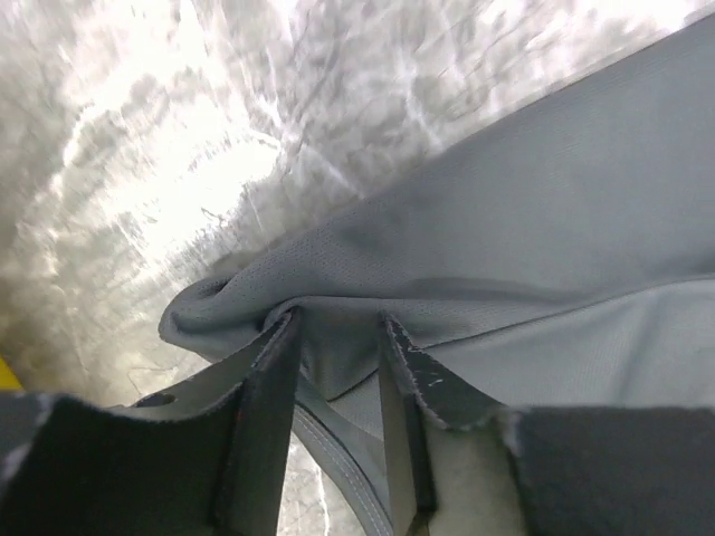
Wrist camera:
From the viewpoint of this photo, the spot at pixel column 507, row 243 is 0.164m away.
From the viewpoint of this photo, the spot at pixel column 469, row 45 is 0.145m away.
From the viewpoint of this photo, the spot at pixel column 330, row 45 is 0.140m away.
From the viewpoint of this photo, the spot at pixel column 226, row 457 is 0.062m away.
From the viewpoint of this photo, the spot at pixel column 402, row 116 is 0.149m away.
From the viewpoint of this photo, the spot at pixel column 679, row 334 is 0.179m away.
